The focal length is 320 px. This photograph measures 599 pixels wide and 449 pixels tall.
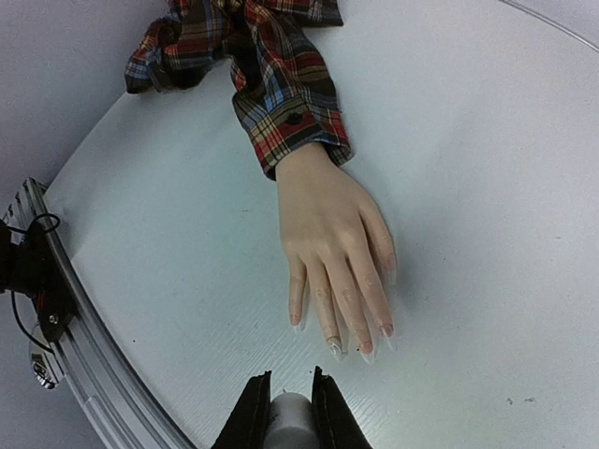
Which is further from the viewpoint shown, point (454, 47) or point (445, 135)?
point (454, 47)

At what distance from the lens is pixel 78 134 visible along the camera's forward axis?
0.457 m

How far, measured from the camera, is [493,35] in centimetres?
32.3

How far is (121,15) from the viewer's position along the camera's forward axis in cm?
38.8

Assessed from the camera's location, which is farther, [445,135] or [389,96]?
[389,96]

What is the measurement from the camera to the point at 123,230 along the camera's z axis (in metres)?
0.358

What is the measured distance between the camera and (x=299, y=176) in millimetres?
276

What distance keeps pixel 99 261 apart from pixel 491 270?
0.428m

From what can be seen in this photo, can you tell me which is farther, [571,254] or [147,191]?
[147,191]

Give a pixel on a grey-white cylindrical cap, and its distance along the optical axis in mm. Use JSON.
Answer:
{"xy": [292, 421], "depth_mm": 70}

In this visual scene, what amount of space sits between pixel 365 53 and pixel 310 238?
25.8 cm

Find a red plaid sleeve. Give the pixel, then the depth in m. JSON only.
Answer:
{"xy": [281, 103], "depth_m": 0.292}

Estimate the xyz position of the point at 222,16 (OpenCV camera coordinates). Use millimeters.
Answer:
(-93, -275, 358)

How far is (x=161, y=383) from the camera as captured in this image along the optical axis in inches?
11.04

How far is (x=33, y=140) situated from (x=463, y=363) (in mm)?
641

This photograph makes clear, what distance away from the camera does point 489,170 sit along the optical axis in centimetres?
26.9

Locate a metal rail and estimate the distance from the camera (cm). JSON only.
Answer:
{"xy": [84, 355], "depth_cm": 30.1}

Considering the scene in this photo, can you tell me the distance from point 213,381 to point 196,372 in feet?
0.068

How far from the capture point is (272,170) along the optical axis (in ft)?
0.966

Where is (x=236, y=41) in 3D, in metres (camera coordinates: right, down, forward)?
(-0.076, -0.247, 0.383)
